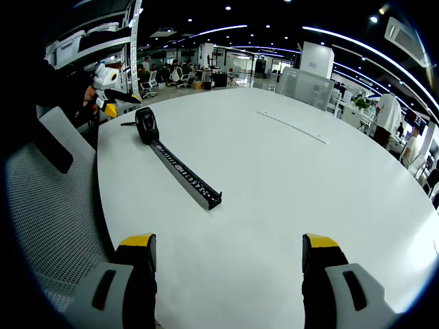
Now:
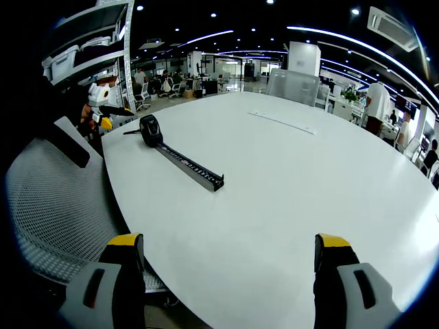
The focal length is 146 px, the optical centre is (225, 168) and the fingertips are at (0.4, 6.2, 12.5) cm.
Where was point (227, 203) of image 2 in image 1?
[223, 216]
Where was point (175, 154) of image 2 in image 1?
[169, 156]
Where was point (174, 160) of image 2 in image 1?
[168, 164]
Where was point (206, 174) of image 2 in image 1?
[201, 187]
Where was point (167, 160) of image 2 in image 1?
[161, 162]
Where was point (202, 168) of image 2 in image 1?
[197, 179]
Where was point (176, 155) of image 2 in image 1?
[170, 158]
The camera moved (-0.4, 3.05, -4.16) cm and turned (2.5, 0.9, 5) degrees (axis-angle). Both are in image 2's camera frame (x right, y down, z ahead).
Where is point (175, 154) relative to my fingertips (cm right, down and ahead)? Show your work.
Match in image 1: (169, 156)
Lens distortion: small
With the camera's turn undone = (169, 156) rotated by (-2.5, -0.9, -5) degrees = (166, 167)
Disparity in y = 167 - 154 = 13 px
Pixels from centre = 167 - 168 = -1 px
Depth = (focal length * move down - pixels from centre * move ahead) / disparity = (146 * 3.05 - (-1) * (-4.16)) / 13 = (445.3 - 4.16) / 13 = 441.14 / 13 = 33.9 cm
Right of the camera ~ -12.2 cm
Down from the camera ~ -3.4 cm
Offset = (right, down, depth) - fingertips = (-12.2, -3.4, 33.9) - (0.4, 6.2, 12.5) = (-12.6, -9.6, 21.4) cm
Between the fingers? no
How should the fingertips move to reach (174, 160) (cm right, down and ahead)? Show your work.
Match in image 1: (168, 164)
Lens distortion: small
With the camera's turn undone = (168, 164) rotated by (-2.5, -0.9, -5) degrees = (165, 175)
Disparity in y = 175 - 160 = 15 px
Pixels from centre = 175 - 168 = 7 px
Depth = (focal length * move down - pixels from centre * move ahead) / disparity = (146 * 3.05 - 7 * (-4.16)) / 15 = (445.3 - (-29.12)) / 15 = 474.42 / 15 = 31.6 cm
Right of the camera ~ -11.5 cm
Down from the camera ~ -1.7 cm
Offset = (right, down, depth) - fingertips = (-11.5, -1.7, 31.6) - (0.4, 6.2, 12.5) = (-11.9, -7.9, 19.1) cm
Between the fingers? no
